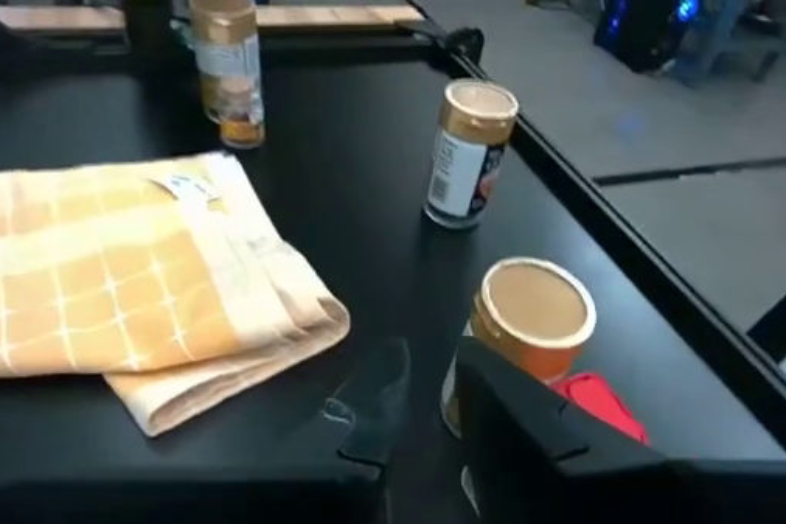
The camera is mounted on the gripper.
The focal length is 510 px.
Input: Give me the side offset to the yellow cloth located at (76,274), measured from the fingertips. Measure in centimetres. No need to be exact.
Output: left by 22
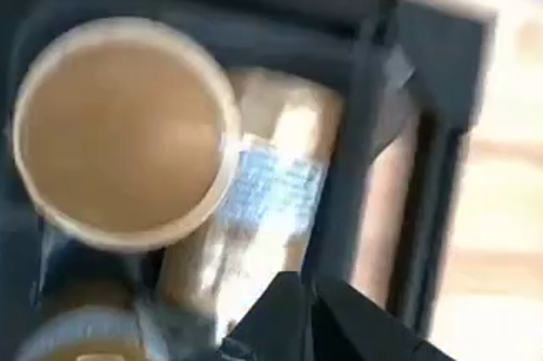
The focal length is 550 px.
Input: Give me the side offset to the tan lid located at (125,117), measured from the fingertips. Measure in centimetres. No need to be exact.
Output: left by 5
